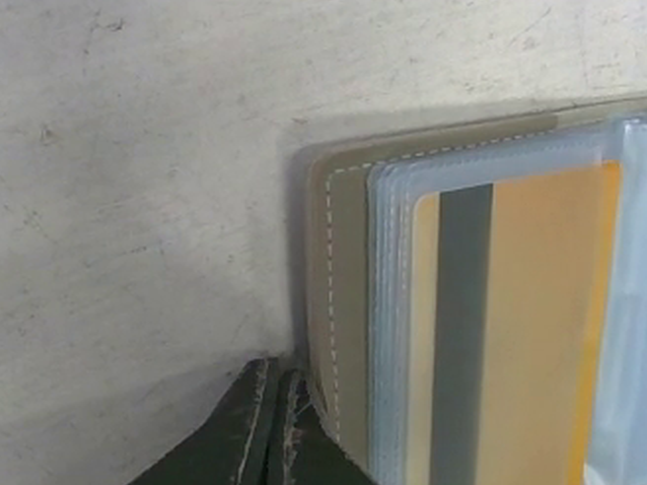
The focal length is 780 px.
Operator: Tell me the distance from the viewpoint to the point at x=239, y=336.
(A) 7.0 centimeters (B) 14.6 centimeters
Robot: (B) 14.6 centimeters
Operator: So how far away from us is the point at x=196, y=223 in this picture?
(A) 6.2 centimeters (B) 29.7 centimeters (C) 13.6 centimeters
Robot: (C) 13.6 centimeters
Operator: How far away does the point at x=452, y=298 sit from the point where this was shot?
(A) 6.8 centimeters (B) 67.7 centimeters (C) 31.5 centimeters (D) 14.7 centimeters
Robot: (D) 14.7 centimeters
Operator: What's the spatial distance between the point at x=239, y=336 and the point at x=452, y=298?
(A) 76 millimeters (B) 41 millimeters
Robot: (B) 41 millimeters
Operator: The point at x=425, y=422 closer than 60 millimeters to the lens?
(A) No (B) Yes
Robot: (A) No
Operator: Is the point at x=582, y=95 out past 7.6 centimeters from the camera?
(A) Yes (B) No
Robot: (A) Yes
